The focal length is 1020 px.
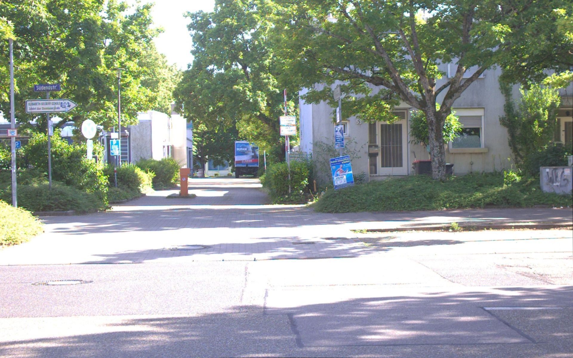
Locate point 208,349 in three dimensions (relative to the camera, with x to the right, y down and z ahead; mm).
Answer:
(-615, 1391, 8240)

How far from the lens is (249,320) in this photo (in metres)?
9.65

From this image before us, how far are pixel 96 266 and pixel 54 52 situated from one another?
46.0 ft

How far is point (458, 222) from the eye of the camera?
22409mm

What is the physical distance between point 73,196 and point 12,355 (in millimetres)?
19252

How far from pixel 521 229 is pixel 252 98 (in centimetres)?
3558

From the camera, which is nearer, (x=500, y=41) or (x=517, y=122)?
(x=500, y=41)

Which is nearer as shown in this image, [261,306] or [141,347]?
[141,347]

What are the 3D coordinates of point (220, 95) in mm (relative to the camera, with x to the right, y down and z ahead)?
(-3581, -4403, 56855)

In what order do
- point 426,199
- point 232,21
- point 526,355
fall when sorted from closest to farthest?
1. point 526,355
2. point 426,199
3. point 232,21

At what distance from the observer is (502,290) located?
11.6 meters

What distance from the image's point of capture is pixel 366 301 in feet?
35.7

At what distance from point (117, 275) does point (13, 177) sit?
51.8ft

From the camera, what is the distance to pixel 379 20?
1046 inches

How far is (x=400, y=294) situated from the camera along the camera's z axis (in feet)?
37.4

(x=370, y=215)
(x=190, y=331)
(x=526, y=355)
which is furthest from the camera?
(x=370, y=215)

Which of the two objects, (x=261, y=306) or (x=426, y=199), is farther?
(x=426, y=199)

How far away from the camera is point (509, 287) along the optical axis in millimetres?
11902

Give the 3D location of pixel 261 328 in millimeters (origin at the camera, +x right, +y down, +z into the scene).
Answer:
(-208, 1358, 9140)

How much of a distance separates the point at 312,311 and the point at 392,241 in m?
9.57

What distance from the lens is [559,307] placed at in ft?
33.7

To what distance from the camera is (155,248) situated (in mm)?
18534

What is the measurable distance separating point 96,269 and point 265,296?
4517 mm
